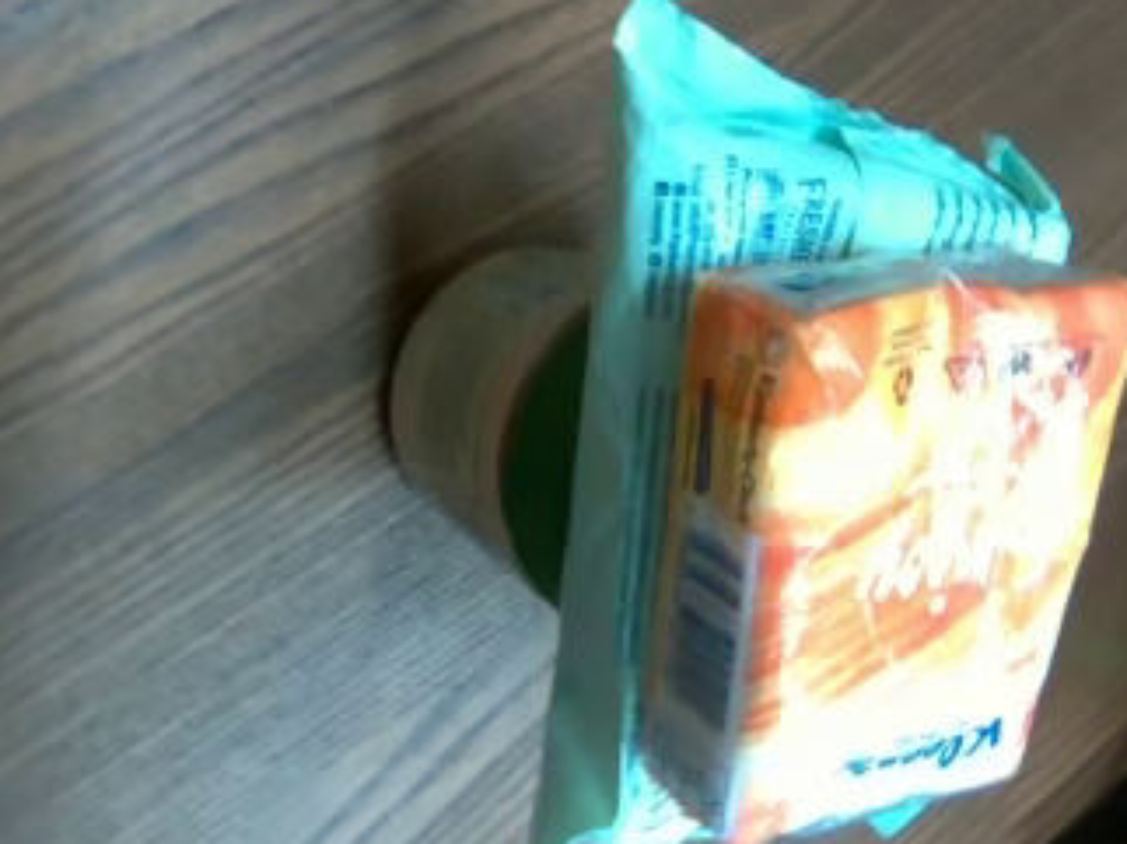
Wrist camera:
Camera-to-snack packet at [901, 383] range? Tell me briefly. Depth: 0.130 meters.
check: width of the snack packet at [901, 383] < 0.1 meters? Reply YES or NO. YES
